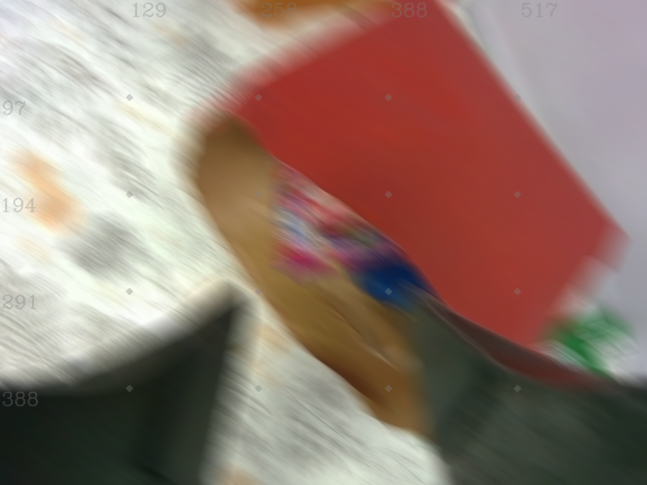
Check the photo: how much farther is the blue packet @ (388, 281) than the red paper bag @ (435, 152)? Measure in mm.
135 millimeters
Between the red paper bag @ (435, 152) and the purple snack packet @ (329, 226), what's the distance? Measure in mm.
159 millimeters
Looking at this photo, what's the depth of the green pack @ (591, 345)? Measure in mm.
480 millimeters
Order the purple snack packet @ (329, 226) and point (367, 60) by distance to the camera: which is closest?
point (367, 60)
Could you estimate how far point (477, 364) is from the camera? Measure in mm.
79 millimeters
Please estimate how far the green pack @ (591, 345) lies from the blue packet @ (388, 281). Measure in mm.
295 millimeters
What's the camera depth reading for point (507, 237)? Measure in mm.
247 millimeters
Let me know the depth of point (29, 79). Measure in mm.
378 millimeters
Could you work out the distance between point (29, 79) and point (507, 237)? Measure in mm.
449 millimeters
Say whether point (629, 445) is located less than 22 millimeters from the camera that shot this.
no
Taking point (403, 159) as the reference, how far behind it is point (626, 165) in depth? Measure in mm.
194 millimeters
